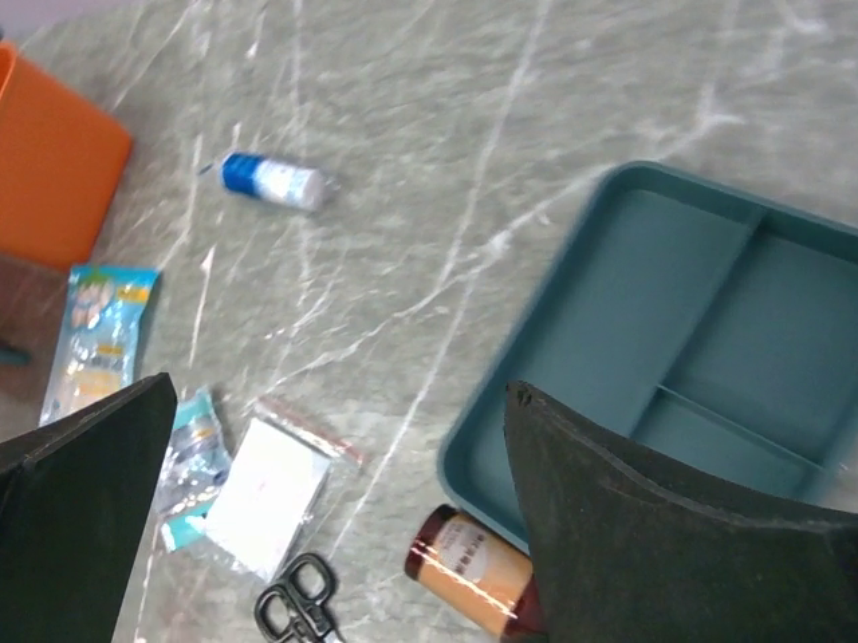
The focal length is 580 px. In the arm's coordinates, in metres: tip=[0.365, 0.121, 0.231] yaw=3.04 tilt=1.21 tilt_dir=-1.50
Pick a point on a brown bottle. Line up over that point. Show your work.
Brown bottle: at (473, 569)
Spot straight below the gripper: (512, 451)
Error right in the image ≈ -0.015 m
Error up in the image ≈ -0.060 m
Image right, in the arm's axes = (cos(yaw), sin(yaw)) = (cos(3.04), sin(3.04)) = (-0.995, 0.101)
Image up, in the arm's axes = (-sin(yaw), cos(yaw)) = (-0.101, -0.995)
Move = error right * image right + error up * image up = -0.015 * (-0.995, 0.101) + (-0.060) * (-0.101, -0.995) = (0.021, 0.058) m
New position = tip + move = (0.365, 0.121) + (0.021, 0.058) = (0.386, 0.179) m
Distance to move = sqrt(0.021^2 + 0.058^2) = 0.062 m
Already lined up (within 0.02 m)? 0.062 >= 0.02, so no
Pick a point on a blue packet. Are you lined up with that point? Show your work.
Blue packet: at (106, 294)
Spot straight below the gripper: (512, 451)
Error right in the image ≈ -0.324 m
Error up in the image ≈ 0.141 m
Image right, in the arm's axes = (cos(yaw), sin(yaw)) = (cos(3.04), sin(3.04)) = (-0.995, 0.101)
Image up, in the arm's axes = (-sin(yaw), cos(yaw)) = (-0.101, -0.995)
Move = error right * image right + error up * image up = -0.324 * (-0.995, 0.101) + 0.141 * (-0.101, -0.995) = (0.308, -0.173) m
New position = tip + move = (0.365, 0.121) + (0.308, -0.173) = (0.673, -0.052) m
Distance to move = sqrt(0.308^2 + (-0.173)^2) = 0.353 m
Lined up (within 0.02 m)? 0.353 >= 0.02, so no
